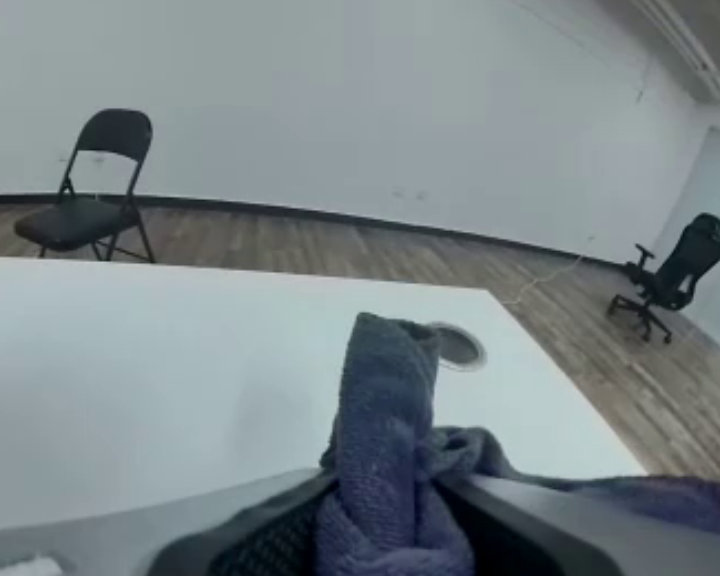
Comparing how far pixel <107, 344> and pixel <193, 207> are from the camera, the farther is pixel <193, 207>.
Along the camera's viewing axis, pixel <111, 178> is two hundred fifteen centimetres out.
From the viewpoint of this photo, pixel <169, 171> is two hundred twenty-eight centimetres away.
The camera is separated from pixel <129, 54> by one hundred eighty-one centimetres.
